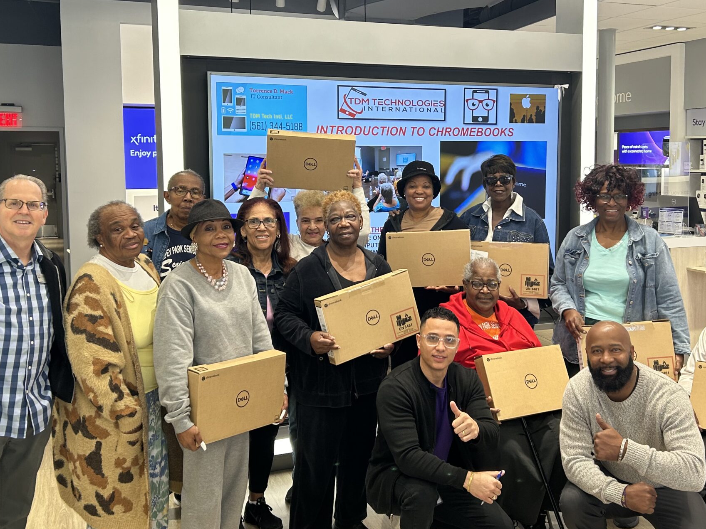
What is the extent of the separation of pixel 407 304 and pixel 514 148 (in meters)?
1.82

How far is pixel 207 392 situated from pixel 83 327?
47 centimetres

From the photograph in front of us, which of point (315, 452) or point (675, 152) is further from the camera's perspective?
point (675, 152)

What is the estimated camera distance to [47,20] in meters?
10.2

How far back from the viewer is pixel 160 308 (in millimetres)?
2650

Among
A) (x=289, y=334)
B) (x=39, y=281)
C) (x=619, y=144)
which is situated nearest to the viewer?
(x=39, y=281)

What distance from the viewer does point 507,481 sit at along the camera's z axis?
10.2 ft

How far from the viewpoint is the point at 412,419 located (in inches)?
113

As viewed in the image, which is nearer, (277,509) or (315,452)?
(315,452)

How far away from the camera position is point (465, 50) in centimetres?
433

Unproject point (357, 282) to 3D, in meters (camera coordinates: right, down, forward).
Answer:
(0.02, 0.07, 3.12)

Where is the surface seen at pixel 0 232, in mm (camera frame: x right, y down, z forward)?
(-1152, -111, 2492)

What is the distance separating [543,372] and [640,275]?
2.08 ft

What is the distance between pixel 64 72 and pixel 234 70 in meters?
4.19

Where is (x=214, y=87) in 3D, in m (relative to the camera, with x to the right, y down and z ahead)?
(-0.76, -0.97, 4.01)

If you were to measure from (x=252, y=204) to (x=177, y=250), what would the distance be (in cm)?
40

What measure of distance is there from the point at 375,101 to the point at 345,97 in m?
0.19

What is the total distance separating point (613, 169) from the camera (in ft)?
10.9

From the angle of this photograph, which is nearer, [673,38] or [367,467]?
[367,467]

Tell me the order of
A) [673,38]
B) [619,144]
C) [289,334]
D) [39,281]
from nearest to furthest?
[39,281] < [289,334] < [673,38] < [619,144]

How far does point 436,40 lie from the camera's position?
14.0 ft

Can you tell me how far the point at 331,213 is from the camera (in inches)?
121

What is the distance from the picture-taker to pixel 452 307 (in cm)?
332
